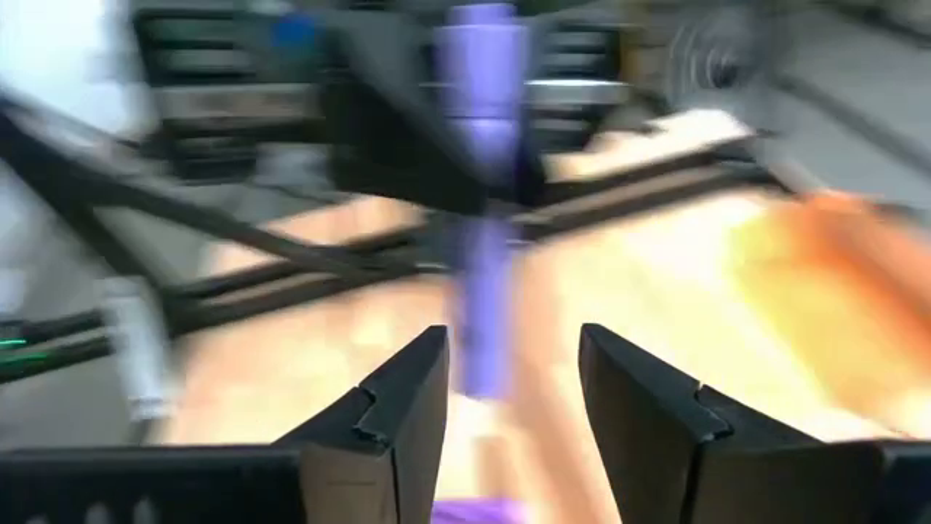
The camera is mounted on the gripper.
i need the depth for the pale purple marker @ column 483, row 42 roughly 12.8 cm
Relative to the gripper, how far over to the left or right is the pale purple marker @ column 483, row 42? 0.7 cm left
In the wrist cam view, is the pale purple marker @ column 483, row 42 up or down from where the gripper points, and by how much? 6.7 cm up
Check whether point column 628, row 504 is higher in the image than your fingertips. no
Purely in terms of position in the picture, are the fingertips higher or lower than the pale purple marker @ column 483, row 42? lower
